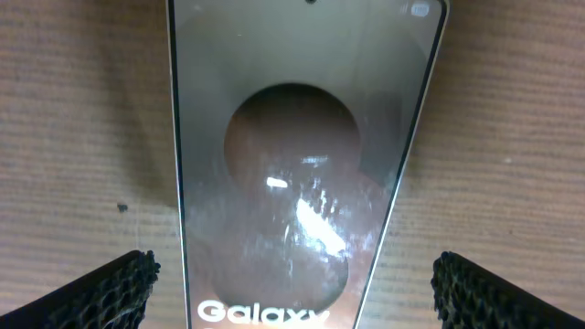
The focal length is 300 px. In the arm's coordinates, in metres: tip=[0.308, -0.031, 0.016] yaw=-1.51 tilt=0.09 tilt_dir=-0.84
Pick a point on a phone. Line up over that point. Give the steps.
Phone: pixel (302, 72)
Going straight down, the gripper lands at: (288, 232)
Offset right in the image ~ 0.004 m
Offset up in the image ~ 0.058 m
Image right, in the arm's axes = (cos(yaw), sin(yaw)) = (cos(-1.51), sin(-1.51)) = (0.061, -0.998)
Image up, in the arm's axes = (-sin(yaw), cos(yaw)) = (0.998, 0.061)
Move = offset right * image right + offset up * image up = 0.004 * (0.061, -0.998) + 0.058 * (0.998, 0.061) = (0.058, 0.000) m
Goal = tip + move = (0.308, -0.031) + (0.058, 0.000) = (0.366, -0.031) m
Length of the move = sqrt(0.058**2 + 0.000**2) = 0.058 m
Lined up to begin with (within 0.02 m)? 0.058 >= 0.02, so no
